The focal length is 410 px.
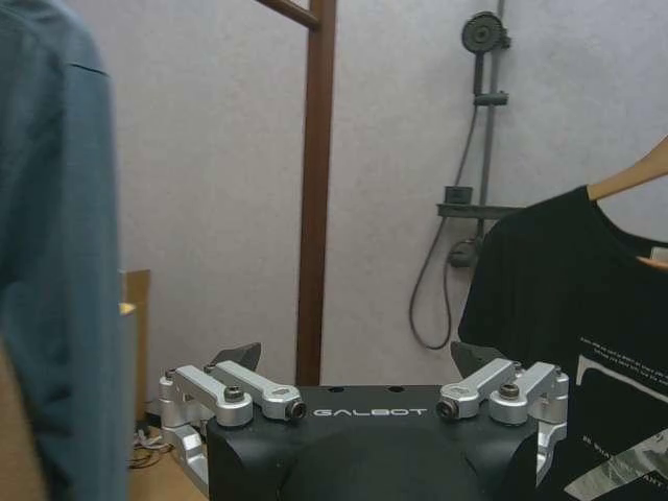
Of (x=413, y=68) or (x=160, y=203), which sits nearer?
(x=413, y=68)

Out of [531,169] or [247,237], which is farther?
[247,237]

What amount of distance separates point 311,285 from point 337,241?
868 mm

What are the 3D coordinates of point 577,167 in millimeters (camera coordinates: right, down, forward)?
(775, -286, 1307)

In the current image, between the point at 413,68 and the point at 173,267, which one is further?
the point at 173,267

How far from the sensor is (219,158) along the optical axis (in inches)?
70.16

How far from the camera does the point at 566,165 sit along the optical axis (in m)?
1.318

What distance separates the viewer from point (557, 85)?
1312 mm

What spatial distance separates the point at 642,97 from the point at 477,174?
517mm

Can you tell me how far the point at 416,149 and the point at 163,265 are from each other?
1.268 metres

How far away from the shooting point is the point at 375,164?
1.538 metres

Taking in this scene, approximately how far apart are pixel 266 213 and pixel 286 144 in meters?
0.293

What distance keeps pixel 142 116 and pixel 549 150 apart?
1.741 m

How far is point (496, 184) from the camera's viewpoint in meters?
1.395

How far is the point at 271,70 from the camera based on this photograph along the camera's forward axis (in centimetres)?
166.6

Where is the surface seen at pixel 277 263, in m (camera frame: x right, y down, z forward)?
(-0.245, 0.029, 1.710)

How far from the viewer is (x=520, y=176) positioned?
1.368m

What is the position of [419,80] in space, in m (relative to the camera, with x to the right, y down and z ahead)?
(0.296, -0.628, 1.462)

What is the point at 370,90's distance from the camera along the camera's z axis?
5.010ft

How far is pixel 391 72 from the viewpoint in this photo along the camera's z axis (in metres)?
1.495

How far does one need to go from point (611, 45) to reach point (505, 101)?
0.344 m
